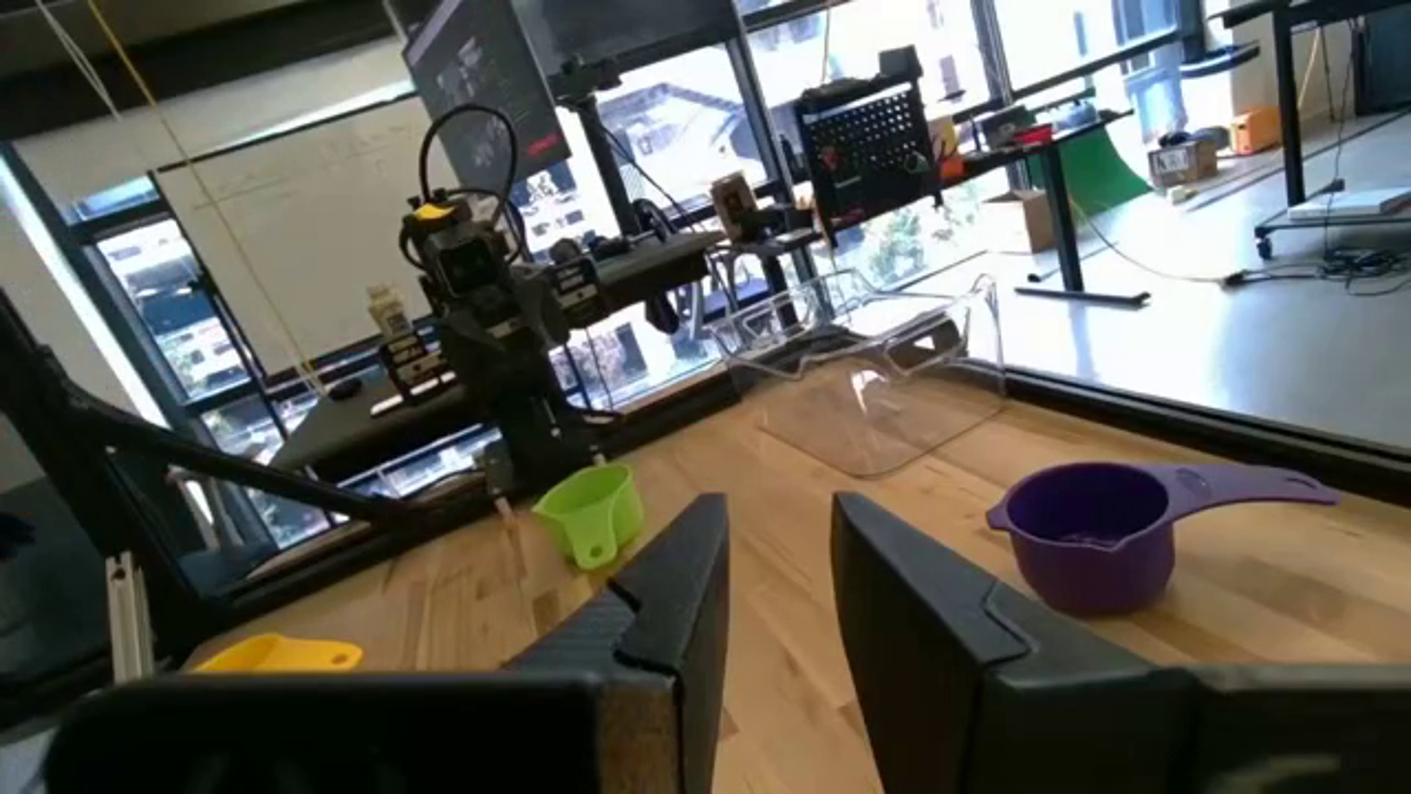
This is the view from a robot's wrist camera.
If someone pokes the right side of the purple measuring cup @ 1090,514 from the camera's perspective, does it slide closer or farther with respect to the green cup @ 609,514?
closer
From the camera's view, does putting your hand on the right side of the green cup @ 609,514 and pushing move the green cup @ 609,514 toward the purple measuring cup @ 1090,514?
no
With one ping from a sonar on the camera, would it pick up the echo off the purple measuring cup @ 1090,514 after the one off the green cup @ 609,514?
no
